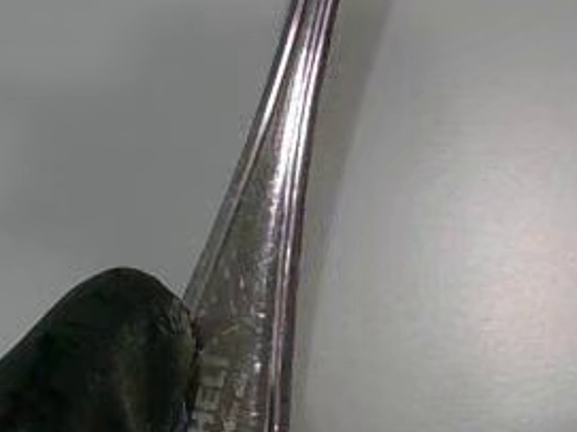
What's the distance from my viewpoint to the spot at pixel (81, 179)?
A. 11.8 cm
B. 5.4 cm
A
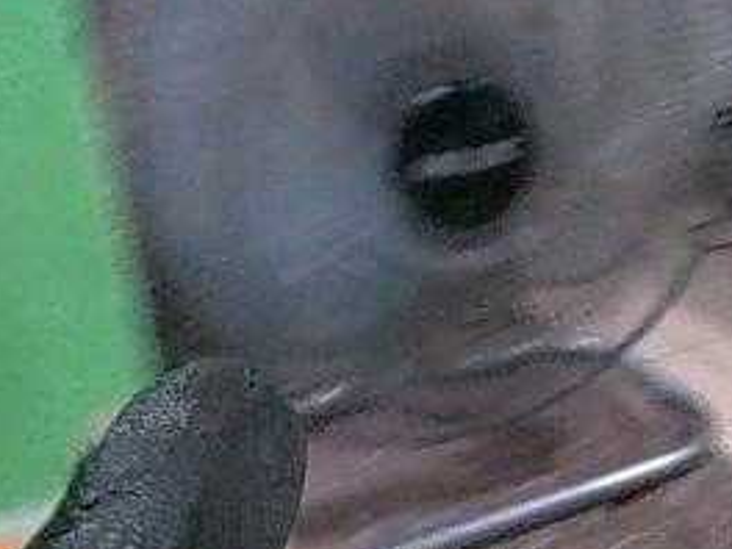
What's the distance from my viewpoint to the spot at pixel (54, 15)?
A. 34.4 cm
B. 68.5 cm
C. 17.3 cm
A
